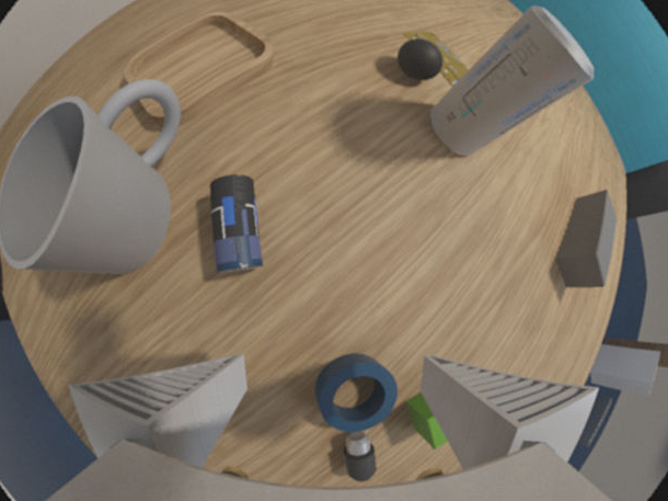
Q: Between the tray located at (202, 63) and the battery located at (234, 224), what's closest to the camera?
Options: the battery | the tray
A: the battery
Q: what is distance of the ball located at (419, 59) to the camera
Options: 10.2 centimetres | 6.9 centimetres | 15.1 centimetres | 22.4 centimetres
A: 15.1 centimetres
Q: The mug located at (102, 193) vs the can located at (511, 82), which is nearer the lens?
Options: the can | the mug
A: the mug
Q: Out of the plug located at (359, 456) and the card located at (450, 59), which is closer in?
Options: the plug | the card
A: the plug
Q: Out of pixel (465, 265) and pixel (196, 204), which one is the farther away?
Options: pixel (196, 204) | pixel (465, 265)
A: pixel (465, 265)
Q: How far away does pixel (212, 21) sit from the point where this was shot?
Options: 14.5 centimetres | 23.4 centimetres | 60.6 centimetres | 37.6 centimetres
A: 14.5 centimetres
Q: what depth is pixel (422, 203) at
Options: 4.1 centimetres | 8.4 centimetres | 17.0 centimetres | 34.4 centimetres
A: 17.0 centimetres
